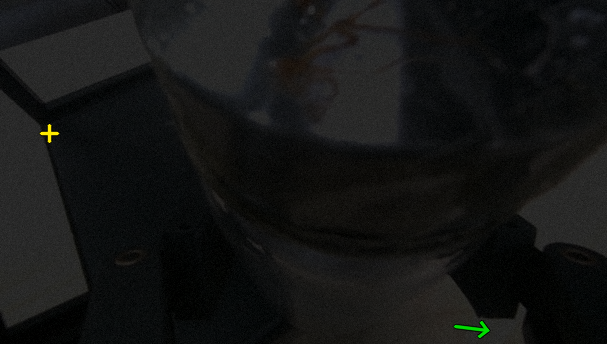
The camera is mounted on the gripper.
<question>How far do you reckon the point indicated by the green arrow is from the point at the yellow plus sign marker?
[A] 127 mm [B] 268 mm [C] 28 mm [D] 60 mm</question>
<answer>B</answer>
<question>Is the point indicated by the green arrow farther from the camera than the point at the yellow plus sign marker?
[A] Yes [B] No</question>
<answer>B</answer>
